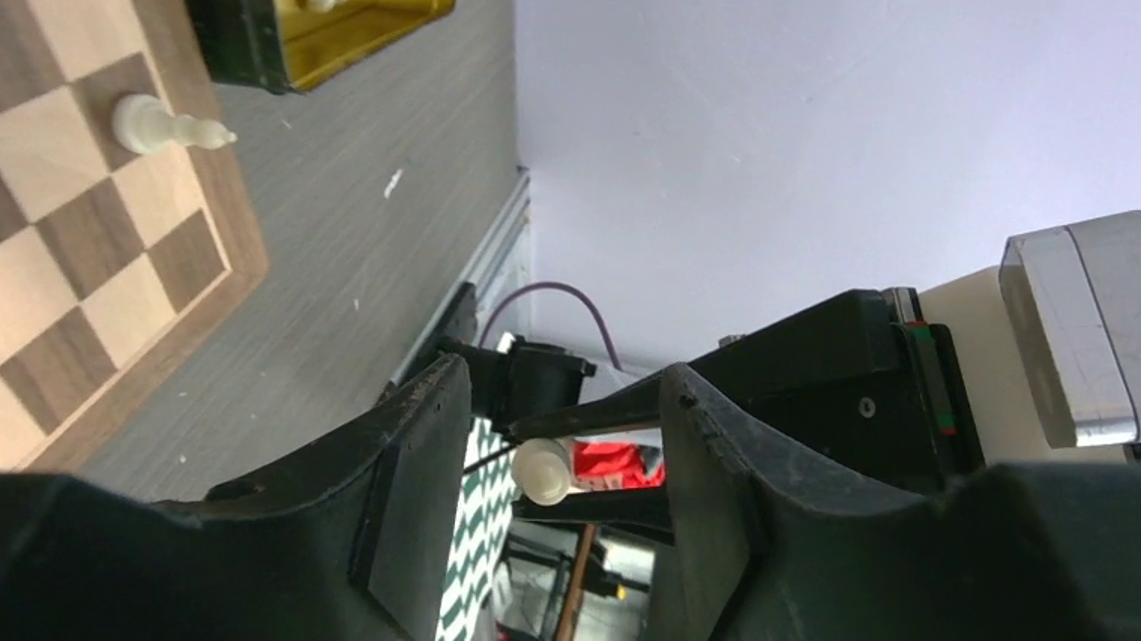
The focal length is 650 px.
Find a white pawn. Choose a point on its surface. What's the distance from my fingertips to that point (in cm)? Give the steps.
Where the fingertips would meet: at (561, 362), depth ≈ 14.9 cm
White pawn: at (144, 126), depth ≈ 20.9 cm
Ahead = object depth - fingertip depth = 20.9 - 14.9 = 6.0 cm
Right of the fingertips ≈ -13.7 cm
Down from the fingertips ≈ -6.9 cm
Distance = sqrt(ahead^2 + right^2 + down^2) = sqrt(6.0^2 + (-13.7)^2 + (-6.9)^2) = 16.5 cm
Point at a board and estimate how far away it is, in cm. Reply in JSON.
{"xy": [101, 257], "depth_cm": 21.2}
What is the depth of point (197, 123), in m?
0.21
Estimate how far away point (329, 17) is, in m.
0.34
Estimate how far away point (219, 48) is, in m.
0.24
